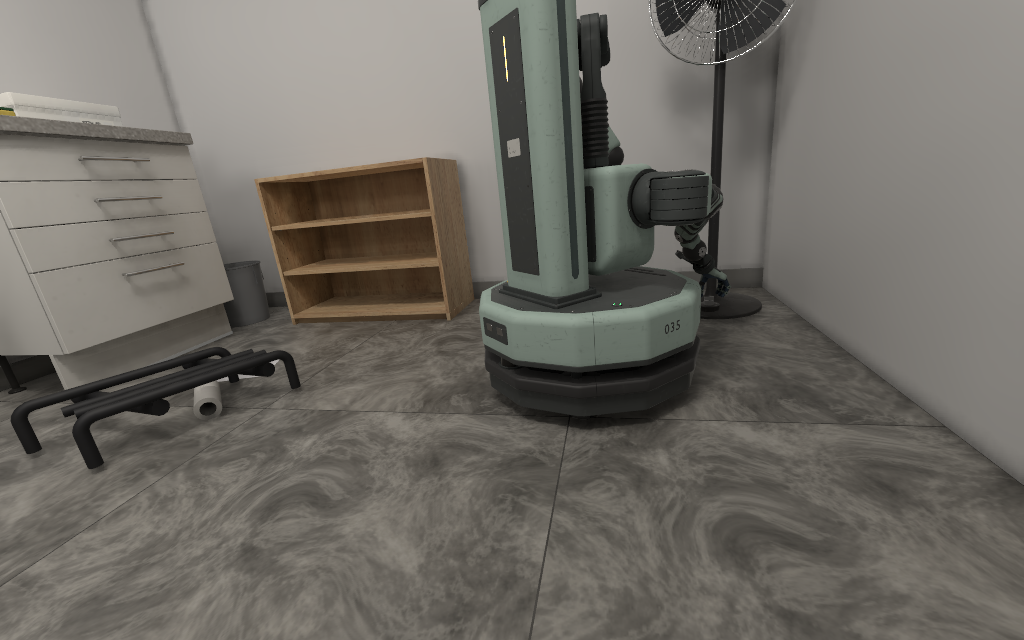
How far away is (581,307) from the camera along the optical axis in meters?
0.86

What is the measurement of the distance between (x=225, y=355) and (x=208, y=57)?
156.6cm

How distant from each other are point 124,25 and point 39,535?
2.19 metres

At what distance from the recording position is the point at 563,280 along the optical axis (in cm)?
87.4

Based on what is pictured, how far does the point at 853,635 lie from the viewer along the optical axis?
45.9 centimetres

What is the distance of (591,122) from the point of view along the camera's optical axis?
0.93m

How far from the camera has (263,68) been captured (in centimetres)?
191.4

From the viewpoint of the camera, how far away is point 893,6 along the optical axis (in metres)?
0.89

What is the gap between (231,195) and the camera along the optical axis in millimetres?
2153

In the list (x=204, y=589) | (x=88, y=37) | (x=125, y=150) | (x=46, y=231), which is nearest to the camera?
(x=204, y=589)

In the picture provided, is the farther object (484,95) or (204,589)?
(484,95)

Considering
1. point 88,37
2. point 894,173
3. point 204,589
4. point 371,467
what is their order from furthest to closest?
point 88,37 → point 894,173 → point 371,467 → point 204,589

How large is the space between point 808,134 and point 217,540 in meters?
1.75

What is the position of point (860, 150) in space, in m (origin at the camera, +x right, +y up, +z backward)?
(0.830, 0.404, -1.022)

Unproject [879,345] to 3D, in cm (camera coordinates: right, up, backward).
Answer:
(83.0, -5.8, -96.9)

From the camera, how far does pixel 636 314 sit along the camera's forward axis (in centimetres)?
80.6

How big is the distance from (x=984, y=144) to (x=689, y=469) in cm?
69.8

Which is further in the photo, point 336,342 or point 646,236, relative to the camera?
point 336,342

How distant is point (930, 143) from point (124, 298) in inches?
84.80

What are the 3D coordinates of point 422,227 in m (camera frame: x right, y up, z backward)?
(-0.407, 0.421, -1.952)

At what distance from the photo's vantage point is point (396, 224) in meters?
1.98

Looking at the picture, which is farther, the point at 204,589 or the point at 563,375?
the point at 563,375

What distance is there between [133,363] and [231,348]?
0.947 feet
